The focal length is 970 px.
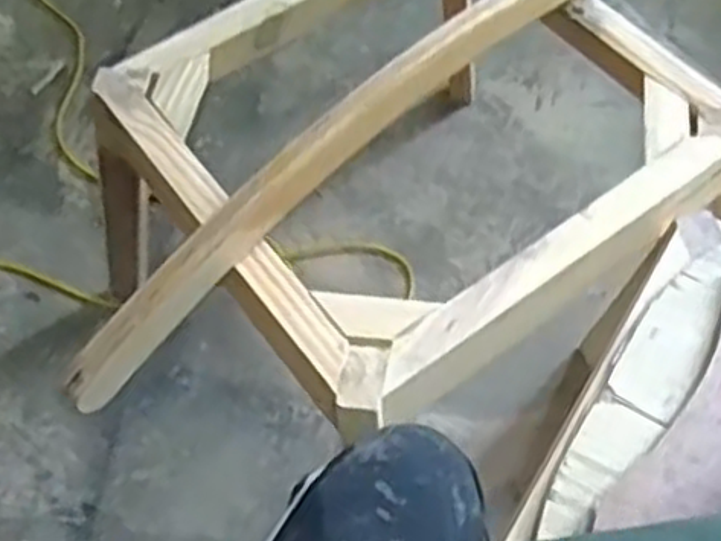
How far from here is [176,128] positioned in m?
0.916

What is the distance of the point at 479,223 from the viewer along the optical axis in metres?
1.274

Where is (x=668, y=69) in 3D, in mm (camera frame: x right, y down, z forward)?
(287, -187, 881)

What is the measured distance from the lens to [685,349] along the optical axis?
2.294ft

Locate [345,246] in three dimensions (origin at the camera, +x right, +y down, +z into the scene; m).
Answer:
(-0.019, -0.033, 1.285)

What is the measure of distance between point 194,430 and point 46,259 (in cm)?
40.0

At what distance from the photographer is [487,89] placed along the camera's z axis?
1.412 metres

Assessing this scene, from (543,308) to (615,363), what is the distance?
91mm

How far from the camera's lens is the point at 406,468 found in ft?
1.776

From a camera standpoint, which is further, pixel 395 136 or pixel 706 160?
pixel 395 136

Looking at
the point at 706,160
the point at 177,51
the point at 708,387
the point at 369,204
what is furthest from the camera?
the point at 369,204

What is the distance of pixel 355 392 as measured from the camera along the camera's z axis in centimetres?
72.6

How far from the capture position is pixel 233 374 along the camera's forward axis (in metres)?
1.204

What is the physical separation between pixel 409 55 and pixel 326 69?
704mm

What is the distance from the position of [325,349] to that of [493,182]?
2.023ft

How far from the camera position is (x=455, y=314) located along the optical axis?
0.755 metres

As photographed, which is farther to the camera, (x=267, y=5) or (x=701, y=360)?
(x=267, y=5)

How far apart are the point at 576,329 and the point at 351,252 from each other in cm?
31.8

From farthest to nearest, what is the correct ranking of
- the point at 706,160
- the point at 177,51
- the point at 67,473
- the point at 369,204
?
the point at 369,204 > the point at 67,473 > the point at 177,51 > the point at 706,160

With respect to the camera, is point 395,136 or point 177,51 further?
point 395,136

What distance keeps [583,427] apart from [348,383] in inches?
6.88

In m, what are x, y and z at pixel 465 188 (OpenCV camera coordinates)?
(0.144, -0.112, 1.315)

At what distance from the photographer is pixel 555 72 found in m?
1.448
